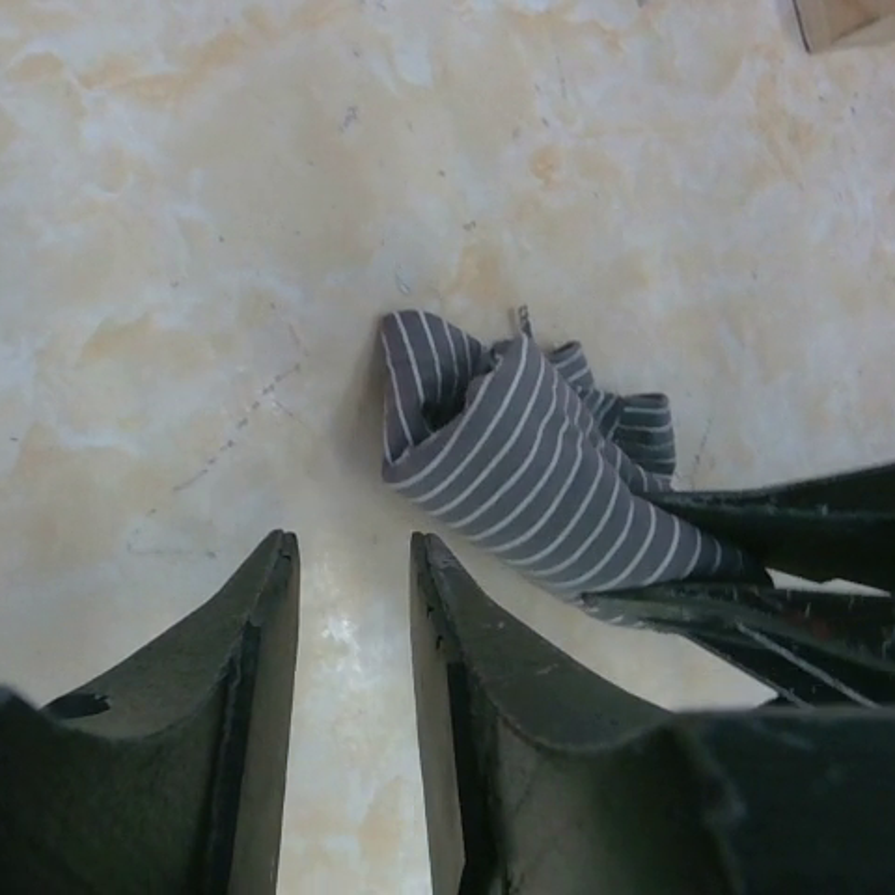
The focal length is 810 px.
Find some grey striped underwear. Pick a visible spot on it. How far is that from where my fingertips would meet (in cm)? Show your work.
Where the fingertips would meet: pixel (352, 552), depth ≈ 14.9 cm
Grey striped underwear: pixel (523, 452), depth ≈ 19.9 cm
Forward = object depth - fingertip depth = 19.9 - 14.9 = 5.0 cm
Right of the fingertips ≈ 4.2 cm
Down from the fingertips ≈ -1.8 cm
Distance = √(forward² + right² + down²) = √(5.0² + 4.2² + (-1.8)²) = 6.8 cm
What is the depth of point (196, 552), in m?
0.211
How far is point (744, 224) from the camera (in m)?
0.311
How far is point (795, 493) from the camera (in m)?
0.190
